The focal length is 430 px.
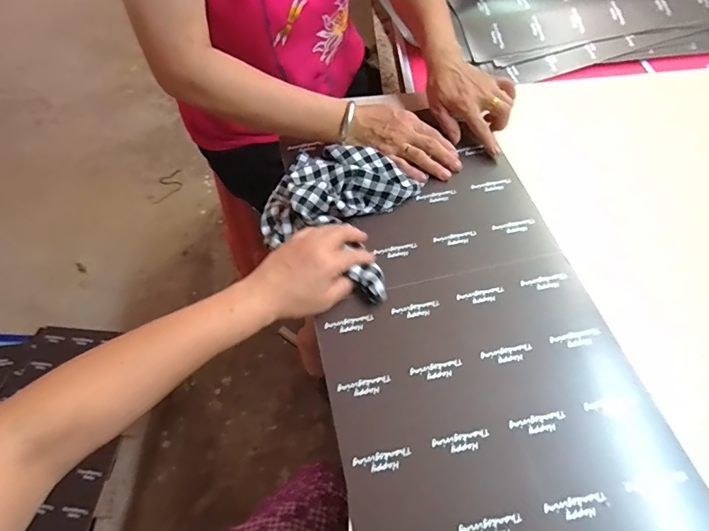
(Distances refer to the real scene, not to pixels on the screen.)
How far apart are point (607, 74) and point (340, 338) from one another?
0.655m

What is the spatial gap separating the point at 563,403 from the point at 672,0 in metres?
0.826

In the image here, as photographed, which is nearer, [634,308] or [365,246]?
[365,246]

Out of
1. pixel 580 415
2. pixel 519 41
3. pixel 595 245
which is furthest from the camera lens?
pixel 519 41

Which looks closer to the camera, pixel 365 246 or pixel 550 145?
pixel 365 246

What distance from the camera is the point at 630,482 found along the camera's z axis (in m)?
0.392

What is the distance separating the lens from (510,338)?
1.544 feet

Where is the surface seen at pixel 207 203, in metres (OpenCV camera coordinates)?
(-0.543, -0.229, 1.578)

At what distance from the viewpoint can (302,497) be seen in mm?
644

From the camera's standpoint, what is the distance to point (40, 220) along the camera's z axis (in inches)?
58.80

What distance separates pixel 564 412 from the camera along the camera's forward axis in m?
0.426

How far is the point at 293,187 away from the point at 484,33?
517 mm

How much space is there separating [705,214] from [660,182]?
0.248ft

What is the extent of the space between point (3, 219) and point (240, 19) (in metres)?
1.427

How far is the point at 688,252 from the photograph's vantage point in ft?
2.087

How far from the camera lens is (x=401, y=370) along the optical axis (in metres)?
0.454

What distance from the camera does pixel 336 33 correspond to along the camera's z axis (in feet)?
2.293

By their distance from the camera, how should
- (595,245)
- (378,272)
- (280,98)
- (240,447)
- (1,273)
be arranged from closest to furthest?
(378,272), (280,98), (595,245), (240,447), (1,273)

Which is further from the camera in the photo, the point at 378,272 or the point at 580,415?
the point at 378,272

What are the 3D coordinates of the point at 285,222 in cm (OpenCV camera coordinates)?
(-8.5, -5.3, 52.9)

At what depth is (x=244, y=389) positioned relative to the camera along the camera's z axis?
1.182m

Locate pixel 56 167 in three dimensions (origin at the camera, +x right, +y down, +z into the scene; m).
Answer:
(-1.175, -0.387, 1.663)

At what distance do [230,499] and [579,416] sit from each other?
909 millimetres
